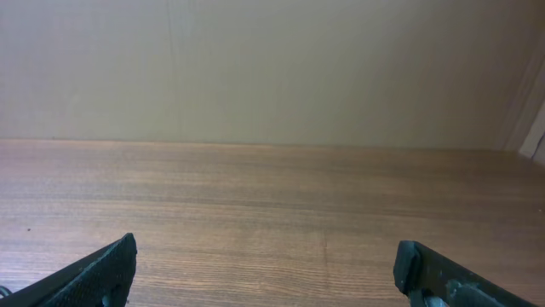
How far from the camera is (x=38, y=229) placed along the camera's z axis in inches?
14.76

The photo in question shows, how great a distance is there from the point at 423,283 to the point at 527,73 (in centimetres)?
69.9

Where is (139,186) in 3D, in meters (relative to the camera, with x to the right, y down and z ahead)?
(-0.225, 0.058, 0.475)

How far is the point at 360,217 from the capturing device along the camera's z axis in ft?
1.333

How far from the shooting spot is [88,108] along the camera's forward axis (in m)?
0.624

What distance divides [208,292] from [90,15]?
0.565 m

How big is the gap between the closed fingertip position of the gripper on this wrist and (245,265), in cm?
25.1

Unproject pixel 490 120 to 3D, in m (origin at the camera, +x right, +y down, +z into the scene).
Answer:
(0.485, -0.070, 0.599)

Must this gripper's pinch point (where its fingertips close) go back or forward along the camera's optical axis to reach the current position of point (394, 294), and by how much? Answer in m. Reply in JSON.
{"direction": "forward", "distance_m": 0.196}

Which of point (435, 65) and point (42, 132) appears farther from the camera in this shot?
point (42, 132)

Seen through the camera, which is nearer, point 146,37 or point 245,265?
point 245,265

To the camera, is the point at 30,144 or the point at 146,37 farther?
the point at 30,144

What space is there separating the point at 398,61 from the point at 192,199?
47.7 cm

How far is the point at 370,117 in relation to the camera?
0.608 meters

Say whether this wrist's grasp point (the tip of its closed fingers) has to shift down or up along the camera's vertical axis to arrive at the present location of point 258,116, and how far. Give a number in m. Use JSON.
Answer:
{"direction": "up", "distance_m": 0.116}

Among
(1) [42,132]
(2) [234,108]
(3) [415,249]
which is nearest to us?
(3) [415,249]

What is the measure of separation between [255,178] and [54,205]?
1.050 feet

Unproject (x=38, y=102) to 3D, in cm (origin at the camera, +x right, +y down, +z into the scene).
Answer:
(-52.5, -11.4, 62.1)

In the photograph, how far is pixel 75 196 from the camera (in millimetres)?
446

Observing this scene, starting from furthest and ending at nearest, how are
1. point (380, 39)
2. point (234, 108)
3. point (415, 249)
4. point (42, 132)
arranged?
point (42, 132) > point (234, 108) > point (380, 39) > point (415, 249)

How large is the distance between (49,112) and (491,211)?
2.933 feet

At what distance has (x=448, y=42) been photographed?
0.535 m

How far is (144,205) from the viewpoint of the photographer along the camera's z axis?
0.427 m

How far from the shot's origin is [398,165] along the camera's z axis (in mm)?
555

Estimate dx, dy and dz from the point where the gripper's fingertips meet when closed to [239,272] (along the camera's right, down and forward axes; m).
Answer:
(-0.034, 0.102, 0.220)

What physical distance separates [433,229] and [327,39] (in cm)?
38.4

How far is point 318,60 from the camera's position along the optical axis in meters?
0.560
